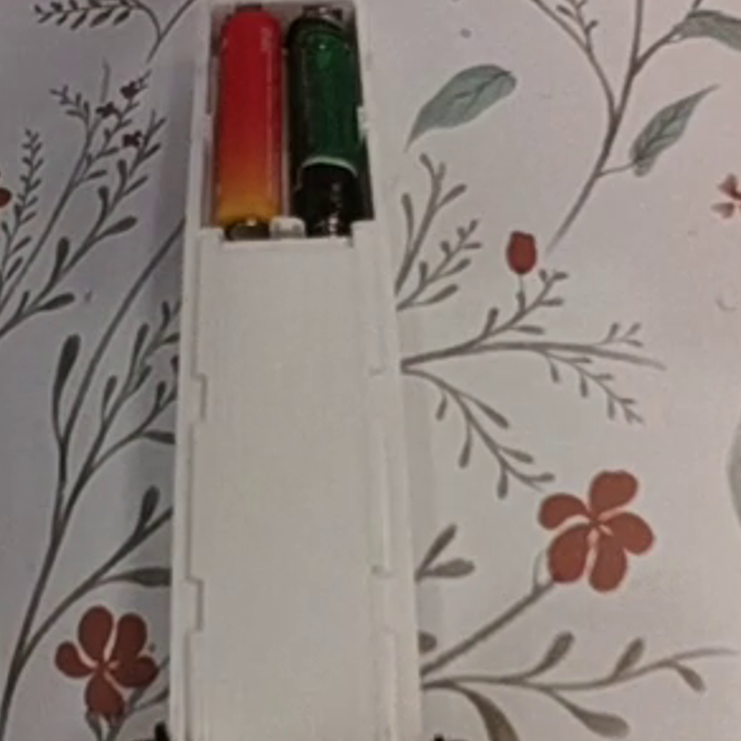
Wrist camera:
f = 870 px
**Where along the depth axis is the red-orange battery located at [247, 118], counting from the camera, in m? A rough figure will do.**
The range from the camera to the red-orange battery located at [247, 118] is 0.13m.

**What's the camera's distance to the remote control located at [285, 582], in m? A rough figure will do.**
Seen from the camera, the remote control located at [285, 582] lies at a depth of 0.10m.

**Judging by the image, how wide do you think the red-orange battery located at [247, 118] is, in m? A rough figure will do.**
The red-orange battery located at [247, 118] is roughly 0.01m across.

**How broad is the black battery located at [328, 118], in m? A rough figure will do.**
A grasp on the black battery located at [328, 118] requires a jaw opening of about 0.01m.

